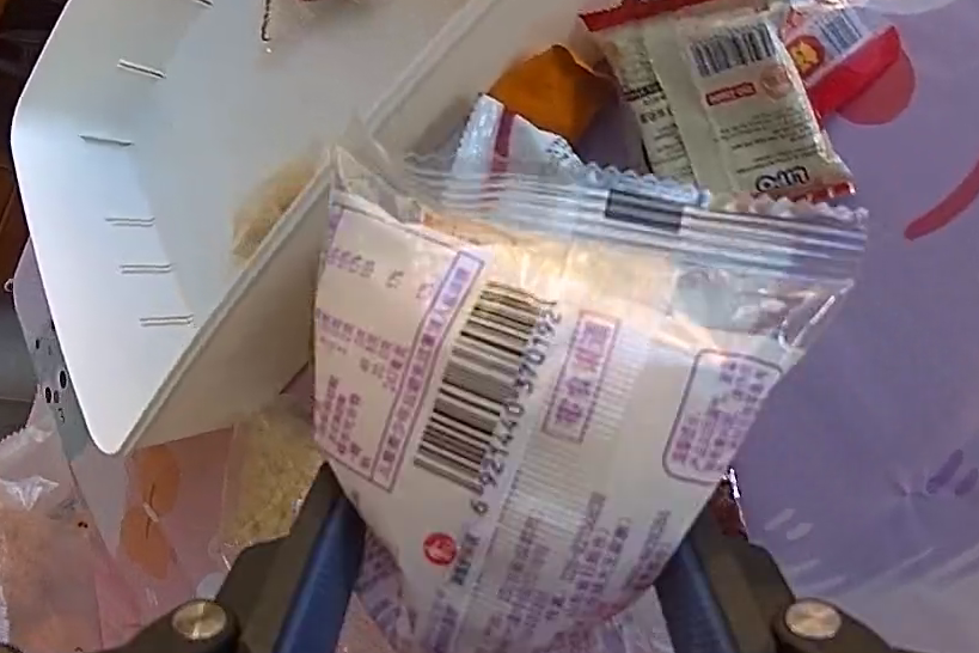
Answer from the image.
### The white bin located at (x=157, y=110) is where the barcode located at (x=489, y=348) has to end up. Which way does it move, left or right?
left

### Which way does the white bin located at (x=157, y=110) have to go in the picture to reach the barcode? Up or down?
down

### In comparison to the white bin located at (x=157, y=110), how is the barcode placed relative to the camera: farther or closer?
closer

